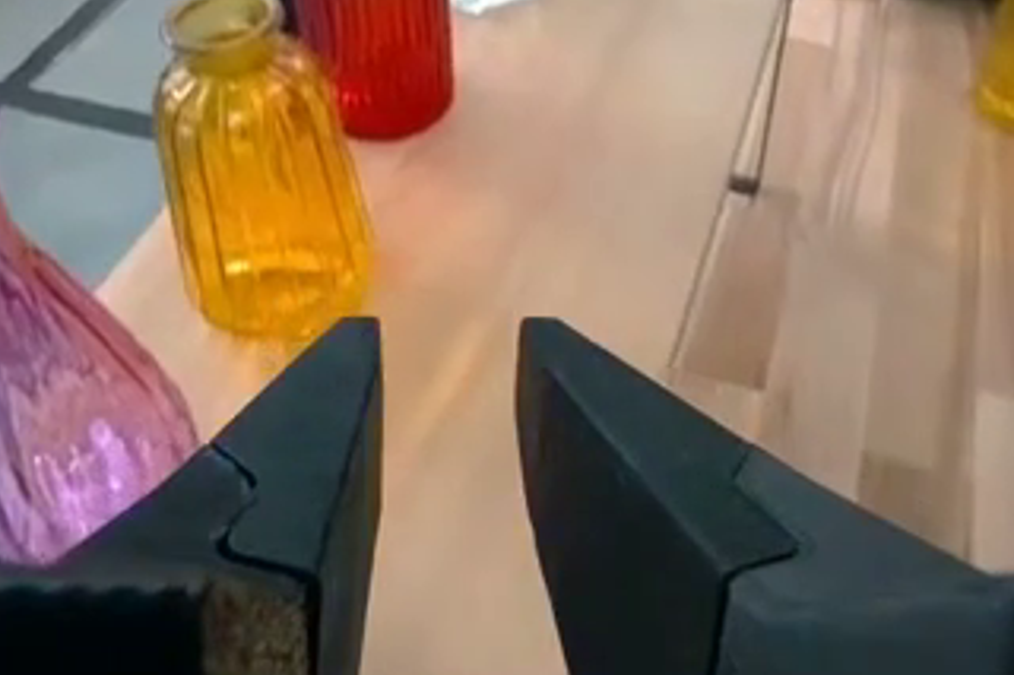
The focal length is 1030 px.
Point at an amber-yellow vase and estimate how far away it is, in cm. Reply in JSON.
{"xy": [251, 147], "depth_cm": 30.0}
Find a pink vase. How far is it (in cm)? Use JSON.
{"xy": [61, 419], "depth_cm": 24.7}
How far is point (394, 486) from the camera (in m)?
0.30
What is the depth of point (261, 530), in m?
0.06
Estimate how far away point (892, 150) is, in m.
0.59
